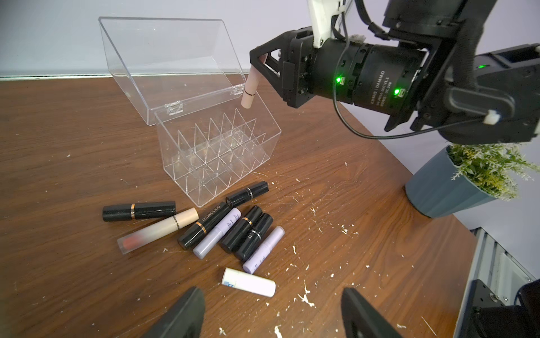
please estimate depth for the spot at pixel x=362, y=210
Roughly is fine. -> 41 centimeters.
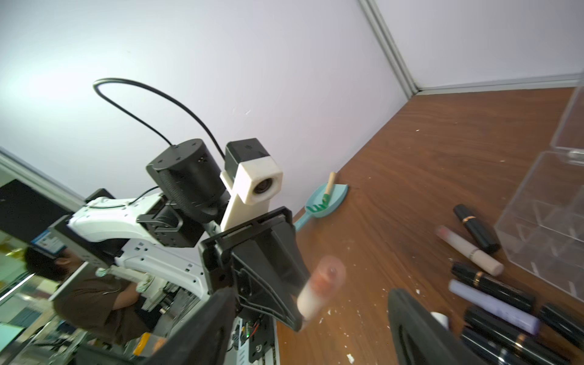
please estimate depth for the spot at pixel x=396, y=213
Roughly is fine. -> 45 centimeters.
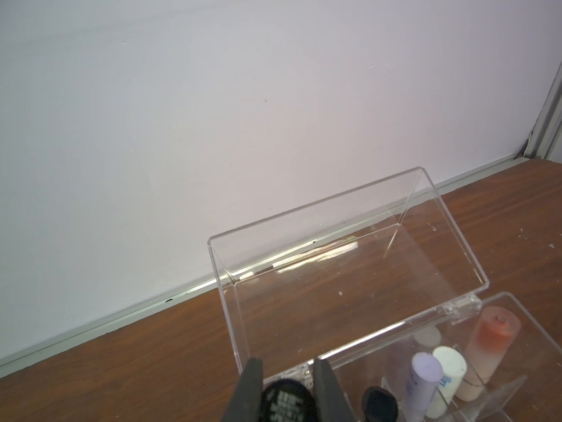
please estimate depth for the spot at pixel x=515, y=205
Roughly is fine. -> 37 centimeters.
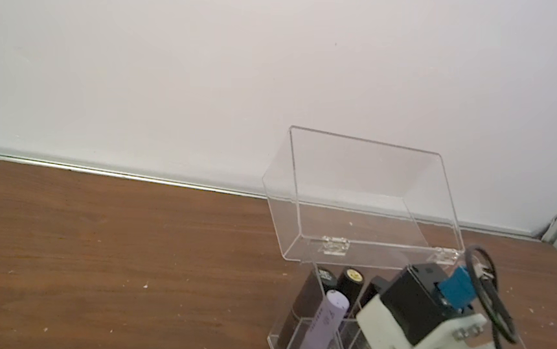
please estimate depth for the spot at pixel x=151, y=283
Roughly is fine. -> 40 centimeters.
